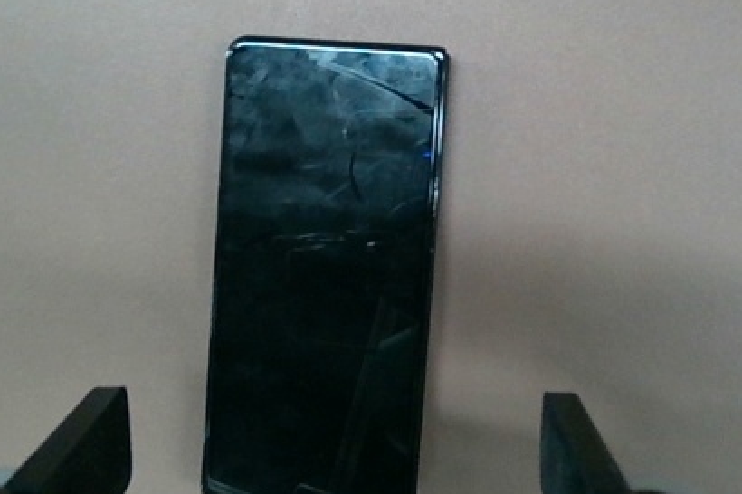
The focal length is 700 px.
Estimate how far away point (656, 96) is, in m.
0.227
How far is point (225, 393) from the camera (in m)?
0.236
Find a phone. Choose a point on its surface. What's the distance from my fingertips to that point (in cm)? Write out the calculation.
Where the fingertips would meet: at (341, 409), depth ≈ 16.4 cm
Phone: at (333, 125), depth ≈ 22.7 cm
Forward = object depth - fingertip depth = 22.7 - 16.4 = 6.3 cm
Right of the fingertips ≈ -0.7 cm
Down from the fingertips ≈ -6.9 cm
Total distance = sqrt(forward^2 + right^2 + down^2) = sqrt(6.3^2 + (-0.7)^2 + (-6.9)^2) = 9.4 cm
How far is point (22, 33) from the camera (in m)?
0.241
